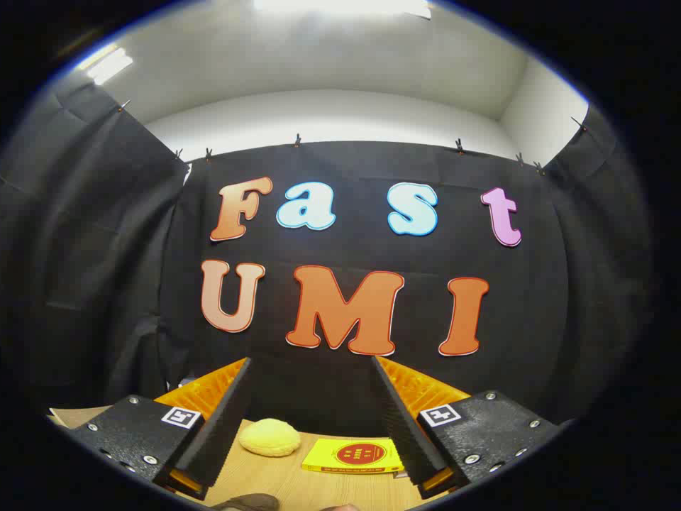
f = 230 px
Q: Work out how far the surface at <392, 258> is from the camera's viewpoint. (Unit: centimeters) Round it.
A: It's roughly 78 cm from the lens.
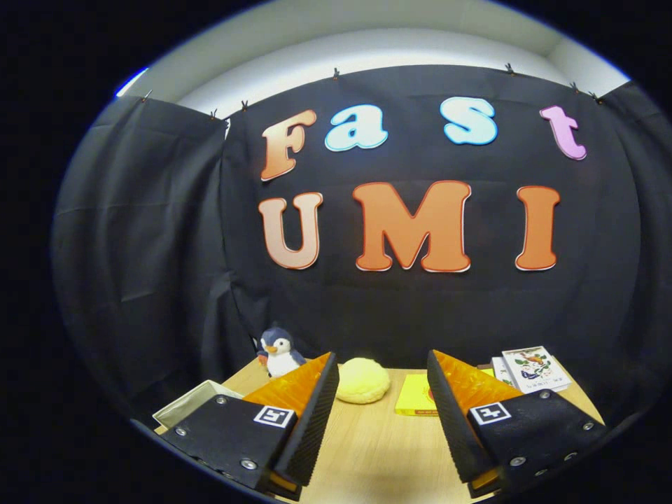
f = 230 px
Q: Work out how far the surface at <441, 259> is from the camera's viewpoint. (Unit: centimeters) Round it.
A: It's roughly 64 cm from the lens.
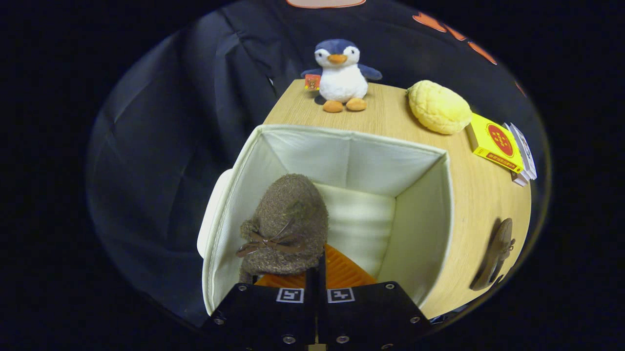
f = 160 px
Q: Work out how far the surface at <253, 89> is from the camera's viewpoint. (Unit: centimeters) Round it.
A: It's roughly 59 cm from the lens.
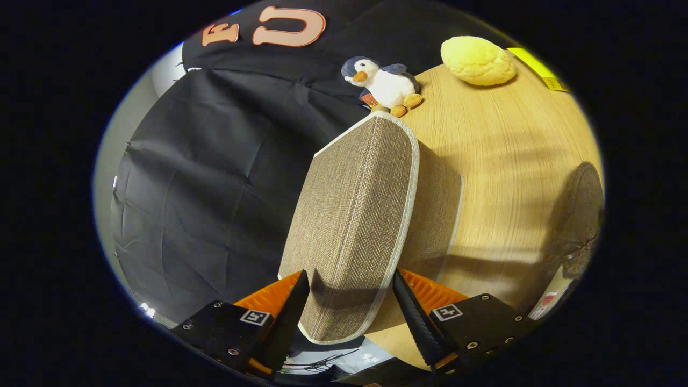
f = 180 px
Q: Work out how far the surface at <223, 158> is from the camera's viewpoint. (Unit: centimeters) Round it.
A: It's roughly 68 cm from the lens.
